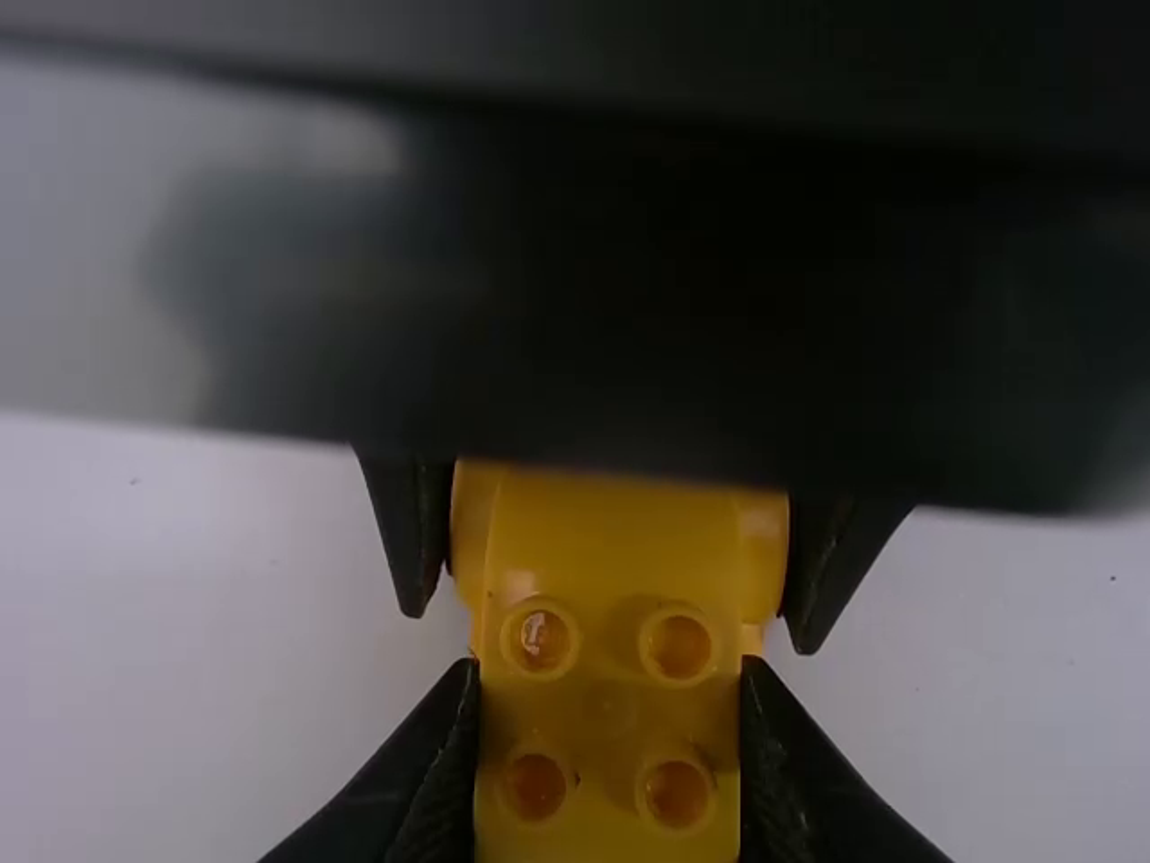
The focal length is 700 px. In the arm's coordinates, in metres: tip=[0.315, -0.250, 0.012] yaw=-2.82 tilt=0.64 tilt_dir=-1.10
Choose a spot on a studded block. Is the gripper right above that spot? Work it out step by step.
Studded block: pixel (611, 729)
Where the gripper would land: (593, 692)
Gap right in the picture ≈ 0.004 m
Gap up in the picture ≈ -0.001 m
Picture right, in the arm's axes = (cos(yaw), sin(yaw)) = (cos(-2.82), sin(-2.82)) = (-0.949, -0.316)
Picture up, in the arm's axes = (-sin(yaw), cos(yaw)) = (0.316, -0.949)
Move = gap right × picture right + gap up × picture up = 0.004 × (-0.949, -0.316) + (-0.001) × (0.316, -0.949) = (-0.004, 0.000) m
New position = tip + move = (0.315, -0.250) + (-0.004, 0.000) = (0.311, -0.250) m
Distance to move = √((-0.004)² + 0.000²) = 0.004 m
Lined up (within 0.02 m)? 0.004 < 0.02, so yes
